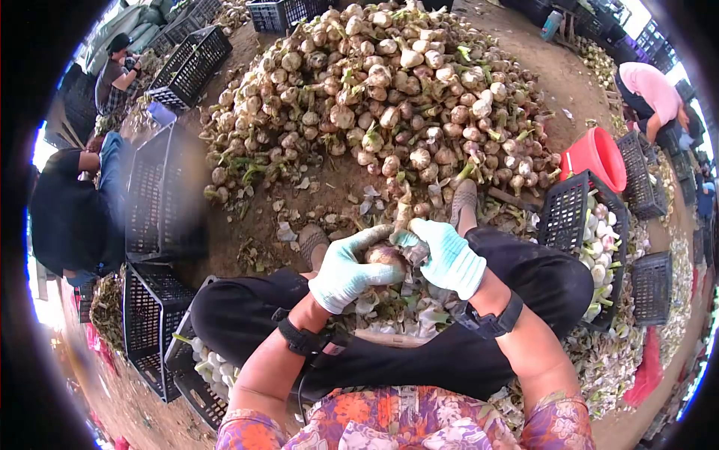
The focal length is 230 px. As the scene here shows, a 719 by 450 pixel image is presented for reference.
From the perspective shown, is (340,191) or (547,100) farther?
(547,100)

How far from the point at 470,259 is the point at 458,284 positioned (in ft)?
0.10

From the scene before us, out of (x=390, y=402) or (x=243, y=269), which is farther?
(x=243, y=269)

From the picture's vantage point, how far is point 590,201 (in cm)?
49.6

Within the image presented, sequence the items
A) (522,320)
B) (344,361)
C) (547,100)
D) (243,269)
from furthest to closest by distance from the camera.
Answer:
1. (547,100)
2. (243,269)
3. (344,361)
4. (522,320)

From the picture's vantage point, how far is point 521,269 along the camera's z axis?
38.0cm

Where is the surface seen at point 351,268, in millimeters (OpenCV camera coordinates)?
(-33, 41, 259)

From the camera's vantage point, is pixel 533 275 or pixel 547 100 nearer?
pixel 533 275

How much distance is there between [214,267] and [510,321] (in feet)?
2.67

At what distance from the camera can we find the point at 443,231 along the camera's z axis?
25.0cm

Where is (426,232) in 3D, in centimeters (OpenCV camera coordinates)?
(5.2, 0.1, 26.1)

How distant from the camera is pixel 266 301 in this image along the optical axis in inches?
12.99

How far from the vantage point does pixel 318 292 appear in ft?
0.82

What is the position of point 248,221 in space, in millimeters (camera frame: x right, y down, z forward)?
(-419, -34, 647)

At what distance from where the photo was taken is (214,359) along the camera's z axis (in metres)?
0.42

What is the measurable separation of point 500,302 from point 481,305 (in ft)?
0.08

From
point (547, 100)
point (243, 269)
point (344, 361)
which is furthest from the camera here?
point (547, 100)

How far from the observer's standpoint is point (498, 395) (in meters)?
0.49

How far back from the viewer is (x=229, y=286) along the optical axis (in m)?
0.31

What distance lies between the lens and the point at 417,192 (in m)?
0.66

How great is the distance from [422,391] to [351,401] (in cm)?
9.6

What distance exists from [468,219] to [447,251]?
14.83 inches

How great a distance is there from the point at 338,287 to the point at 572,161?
888 millimetres
